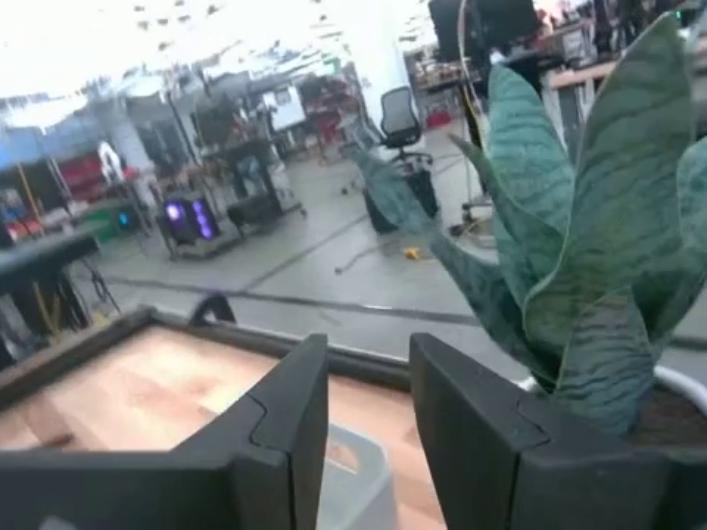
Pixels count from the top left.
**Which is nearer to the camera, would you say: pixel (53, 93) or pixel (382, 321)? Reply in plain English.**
Pixel (382, 321) is nearer.

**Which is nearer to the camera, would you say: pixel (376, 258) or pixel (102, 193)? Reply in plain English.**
Pixel (376, 258) is nearer.

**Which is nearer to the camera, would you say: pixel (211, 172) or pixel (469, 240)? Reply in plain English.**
Pixel (469, 240) is nearer.

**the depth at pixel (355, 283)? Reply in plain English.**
The camera is 3.13 m from pixel (355, 283).

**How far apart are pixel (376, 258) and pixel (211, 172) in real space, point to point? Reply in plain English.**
They're about 2.68 m apart.

